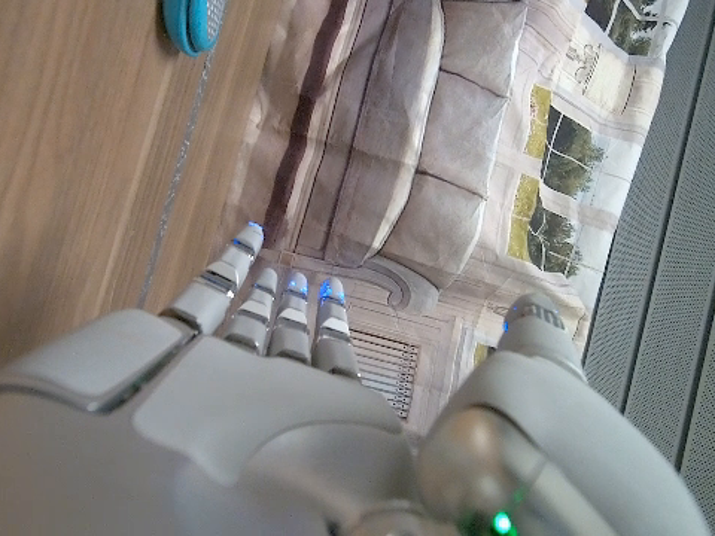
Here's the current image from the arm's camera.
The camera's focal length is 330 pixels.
What's the straight distance from pixel x=294, y=139 over to the telephone at x=195, y=23 (centimetres)?

~37.3cm

how about the telephone at x=195, y=23, is it farther than 41cm from the camera
True or false?

false

Which is nearer to the camera, would you say: pixel x=651, y=90 or pixel x=294, y=139?

pixel x=294, y=139

Find which of pixel x=30, y=61 and pixel x=215, y=48 lies farther from the camera.

pixel x=215, y=48

Taking 320cm as the threshold, is pixel x=647, y=307 beyond it from the camera? True or false?

false

